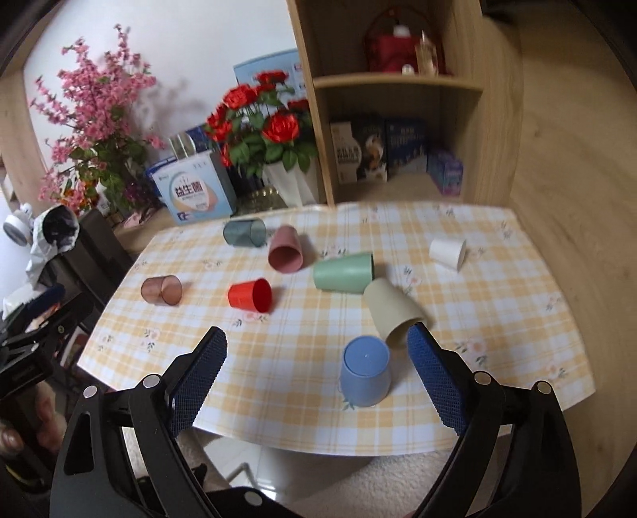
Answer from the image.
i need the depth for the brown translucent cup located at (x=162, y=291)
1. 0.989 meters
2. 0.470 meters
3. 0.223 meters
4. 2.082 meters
2.
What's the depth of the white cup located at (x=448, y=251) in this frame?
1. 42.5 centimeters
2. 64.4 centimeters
1.
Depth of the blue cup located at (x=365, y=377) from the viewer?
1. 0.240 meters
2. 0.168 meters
1.
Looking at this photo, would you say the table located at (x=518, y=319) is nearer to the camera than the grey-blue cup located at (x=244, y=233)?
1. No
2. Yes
2.
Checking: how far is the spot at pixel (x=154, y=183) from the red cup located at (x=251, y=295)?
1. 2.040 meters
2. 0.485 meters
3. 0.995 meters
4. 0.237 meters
3.
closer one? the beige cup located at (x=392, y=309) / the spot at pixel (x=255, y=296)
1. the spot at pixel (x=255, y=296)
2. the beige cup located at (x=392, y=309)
2.
